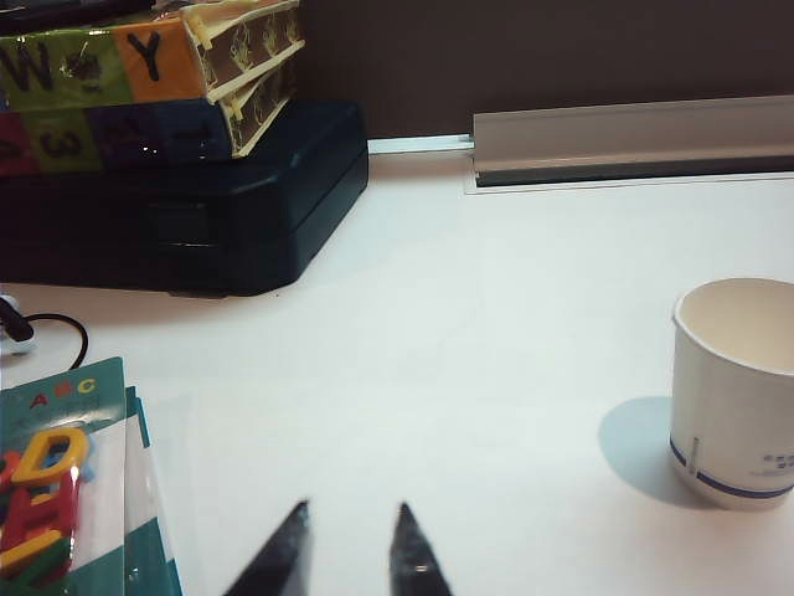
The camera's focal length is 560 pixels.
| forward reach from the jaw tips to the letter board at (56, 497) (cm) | 10 |
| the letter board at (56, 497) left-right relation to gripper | left |
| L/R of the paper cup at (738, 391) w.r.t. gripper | right |
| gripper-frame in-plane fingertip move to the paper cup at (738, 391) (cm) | right 13, down 6 |
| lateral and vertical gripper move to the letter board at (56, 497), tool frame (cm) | left 14, down 11 |
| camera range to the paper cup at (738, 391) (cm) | 22 |
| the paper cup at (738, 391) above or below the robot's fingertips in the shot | above |
